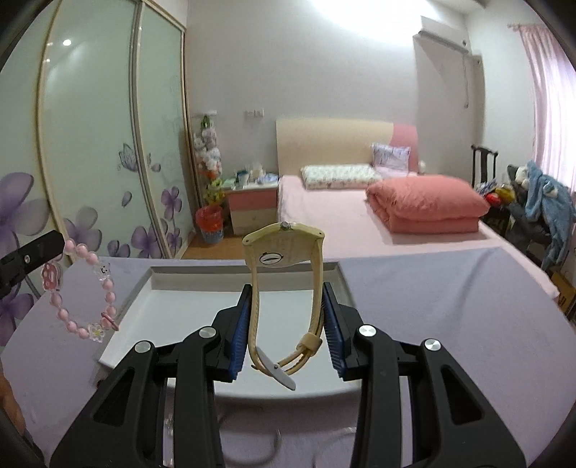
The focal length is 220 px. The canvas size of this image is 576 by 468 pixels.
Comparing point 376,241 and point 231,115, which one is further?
point 231,115

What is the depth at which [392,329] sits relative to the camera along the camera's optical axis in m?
0.247

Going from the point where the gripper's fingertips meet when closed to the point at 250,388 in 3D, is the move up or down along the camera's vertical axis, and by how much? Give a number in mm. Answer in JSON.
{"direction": "down", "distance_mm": 127}

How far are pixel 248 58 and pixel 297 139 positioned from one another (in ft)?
3.274

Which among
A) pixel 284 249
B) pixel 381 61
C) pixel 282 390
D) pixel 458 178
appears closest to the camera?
pixel 284 249

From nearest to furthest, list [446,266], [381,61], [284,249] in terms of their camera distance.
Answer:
[284,249]
[446,266]
[381,61]

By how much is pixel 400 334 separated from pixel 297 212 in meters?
1.168

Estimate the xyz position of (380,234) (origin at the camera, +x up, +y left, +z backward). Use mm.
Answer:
(-4, -485, -1096)

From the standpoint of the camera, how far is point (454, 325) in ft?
0.748

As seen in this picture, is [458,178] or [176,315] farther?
[458,178]

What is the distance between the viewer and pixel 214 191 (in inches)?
78.45

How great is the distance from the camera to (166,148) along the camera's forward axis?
154.5cm

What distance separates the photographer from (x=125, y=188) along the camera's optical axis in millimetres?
1091

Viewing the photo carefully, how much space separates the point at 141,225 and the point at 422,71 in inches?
119.08

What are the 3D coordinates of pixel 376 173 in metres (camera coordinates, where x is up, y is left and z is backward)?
(0.530, -0.784, -1.800)

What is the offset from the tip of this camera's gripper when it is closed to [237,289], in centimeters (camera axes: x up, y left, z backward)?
(-5.0, 7.9, -20.4)

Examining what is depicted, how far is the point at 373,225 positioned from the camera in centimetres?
118.5

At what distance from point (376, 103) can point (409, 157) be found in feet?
2.154

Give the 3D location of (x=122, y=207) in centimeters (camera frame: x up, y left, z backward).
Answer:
(15.9, 100.3, -106.9)

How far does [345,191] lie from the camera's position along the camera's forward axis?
5.503 feet

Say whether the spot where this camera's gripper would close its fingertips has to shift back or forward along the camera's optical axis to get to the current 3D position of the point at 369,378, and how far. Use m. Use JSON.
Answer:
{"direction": "back", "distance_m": 0.075}

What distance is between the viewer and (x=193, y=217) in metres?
2.136

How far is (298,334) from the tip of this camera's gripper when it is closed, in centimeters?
15.7

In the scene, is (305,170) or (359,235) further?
(305,170)

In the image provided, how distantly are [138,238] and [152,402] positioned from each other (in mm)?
1515

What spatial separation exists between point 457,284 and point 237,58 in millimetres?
2358

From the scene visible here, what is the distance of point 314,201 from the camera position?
152.0 centimetres
